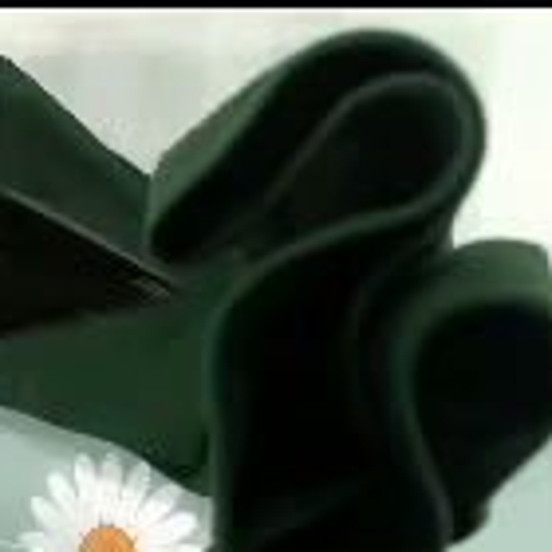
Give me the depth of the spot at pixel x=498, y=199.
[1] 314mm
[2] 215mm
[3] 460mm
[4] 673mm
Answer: 3
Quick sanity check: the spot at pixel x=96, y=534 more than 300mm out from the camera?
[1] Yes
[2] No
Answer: 1
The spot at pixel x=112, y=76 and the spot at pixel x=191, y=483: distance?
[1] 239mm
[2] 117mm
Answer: 1
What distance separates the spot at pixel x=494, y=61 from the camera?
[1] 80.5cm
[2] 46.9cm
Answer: 2
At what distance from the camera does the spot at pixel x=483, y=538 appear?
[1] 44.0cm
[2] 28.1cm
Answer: 1
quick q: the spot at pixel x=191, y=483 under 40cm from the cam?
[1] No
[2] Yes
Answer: 1
